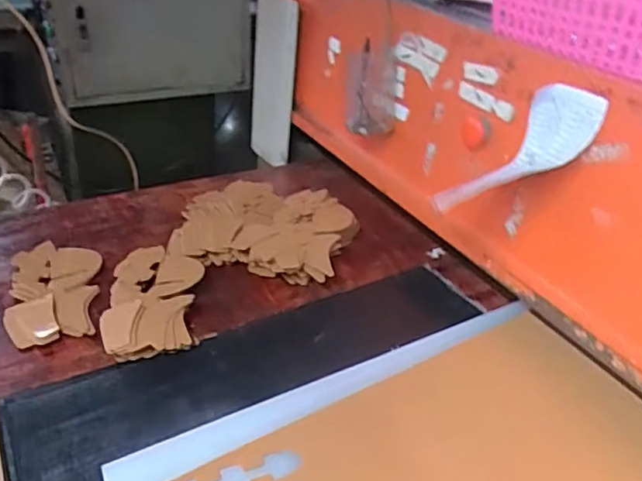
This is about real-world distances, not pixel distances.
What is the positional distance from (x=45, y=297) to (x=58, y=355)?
0.111m

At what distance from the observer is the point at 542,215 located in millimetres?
708

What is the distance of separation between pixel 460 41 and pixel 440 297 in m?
0.337

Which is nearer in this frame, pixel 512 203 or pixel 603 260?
pixel 603 260

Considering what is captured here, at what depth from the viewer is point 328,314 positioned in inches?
30.33

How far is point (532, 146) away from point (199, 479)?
0.503 m

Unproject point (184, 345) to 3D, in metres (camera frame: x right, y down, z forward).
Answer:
(-0.161, 0.123, 0.711)

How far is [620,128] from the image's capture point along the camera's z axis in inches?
23.76

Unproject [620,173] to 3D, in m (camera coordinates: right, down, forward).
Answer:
(0.299, -0.066, 0.617)

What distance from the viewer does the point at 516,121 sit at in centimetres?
71.1

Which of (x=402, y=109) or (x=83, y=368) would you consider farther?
(x=402, y=109)

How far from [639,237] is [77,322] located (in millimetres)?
645

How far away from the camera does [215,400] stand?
0.656 metres

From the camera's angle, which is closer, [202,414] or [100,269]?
[202,414]

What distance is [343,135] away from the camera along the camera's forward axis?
98.8 cm

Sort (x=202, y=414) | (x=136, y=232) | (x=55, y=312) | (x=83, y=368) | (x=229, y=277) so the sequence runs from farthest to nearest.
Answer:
(x=136, y=232)
(x=229, y=277)
(x=55, y=312)
(x=83, y=368)
(x=202, y=414)

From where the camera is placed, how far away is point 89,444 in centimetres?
60.0

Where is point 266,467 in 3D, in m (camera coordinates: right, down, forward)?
(-0.050, 0.209, 0.556)

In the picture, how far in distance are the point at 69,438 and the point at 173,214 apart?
441mm

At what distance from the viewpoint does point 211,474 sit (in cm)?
55.2

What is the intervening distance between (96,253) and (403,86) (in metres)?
0.500

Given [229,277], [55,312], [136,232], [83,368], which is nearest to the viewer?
[83,368]

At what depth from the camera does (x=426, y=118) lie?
0.886m
